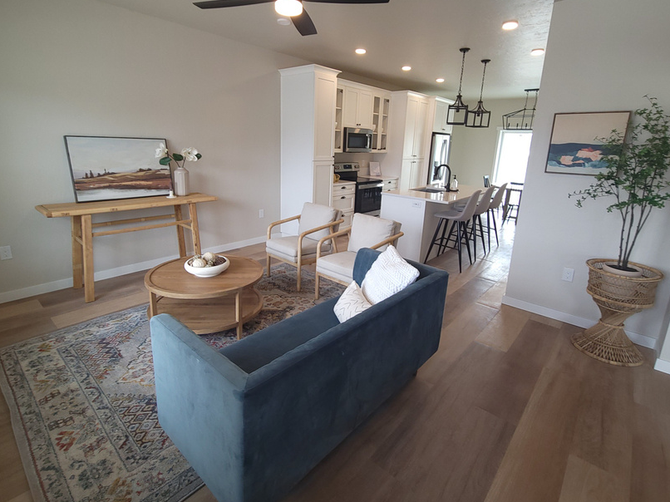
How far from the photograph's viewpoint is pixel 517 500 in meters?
1.53

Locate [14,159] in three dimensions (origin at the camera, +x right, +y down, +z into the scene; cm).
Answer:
(-267, -78, 268)

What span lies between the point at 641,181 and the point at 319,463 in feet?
8.62

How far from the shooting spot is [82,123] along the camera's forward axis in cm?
294

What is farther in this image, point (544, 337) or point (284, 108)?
point (284, 108)

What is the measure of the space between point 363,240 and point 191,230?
210 centimetres

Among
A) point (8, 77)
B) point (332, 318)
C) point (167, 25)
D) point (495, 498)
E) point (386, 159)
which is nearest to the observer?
point (495, 498)

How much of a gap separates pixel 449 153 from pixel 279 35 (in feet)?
18.1

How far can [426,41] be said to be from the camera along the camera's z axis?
3.58 metres

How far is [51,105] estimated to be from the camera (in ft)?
9.01

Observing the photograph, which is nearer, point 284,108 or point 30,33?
point 30,33

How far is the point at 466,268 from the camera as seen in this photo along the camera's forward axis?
4.21m

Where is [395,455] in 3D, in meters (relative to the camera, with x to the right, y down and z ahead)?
(0.29, 0.97, 1.70)

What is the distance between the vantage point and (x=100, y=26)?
9.36 feet

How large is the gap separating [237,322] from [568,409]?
2140mm

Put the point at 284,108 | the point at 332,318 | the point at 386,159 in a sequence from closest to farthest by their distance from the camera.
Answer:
the point at 332,318 < the point at 284,108 < the point at 386,159

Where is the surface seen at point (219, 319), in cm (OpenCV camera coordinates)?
(-87, 50, 254)

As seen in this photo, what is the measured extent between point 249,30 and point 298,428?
3.82 metres

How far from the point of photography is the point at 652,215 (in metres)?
2.51

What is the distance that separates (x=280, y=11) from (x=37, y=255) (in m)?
2.99

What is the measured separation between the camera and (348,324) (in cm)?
145

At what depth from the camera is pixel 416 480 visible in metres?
1.58
